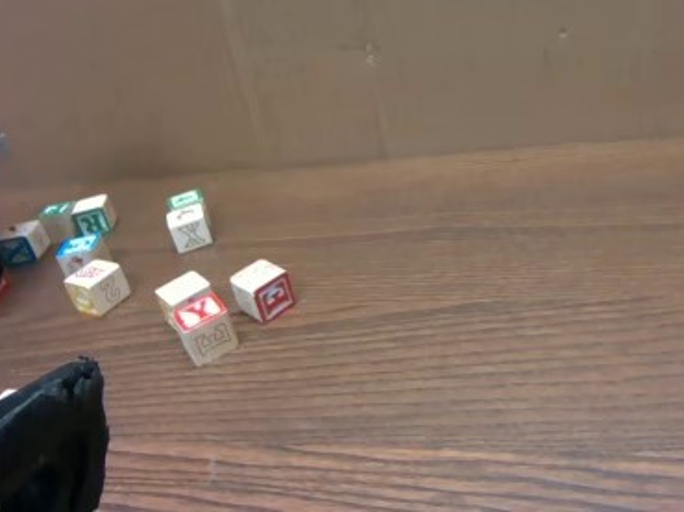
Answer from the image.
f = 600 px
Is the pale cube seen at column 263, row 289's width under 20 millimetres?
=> no
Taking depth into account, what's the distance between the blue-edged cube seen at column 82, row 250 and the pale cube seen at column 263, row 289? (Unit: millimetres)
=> 195 millimetres
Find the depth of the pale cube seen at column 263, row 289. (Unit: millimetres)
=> 413 millimetres
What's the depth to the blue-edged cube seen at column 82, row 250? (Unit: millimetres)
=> 498 millimetres
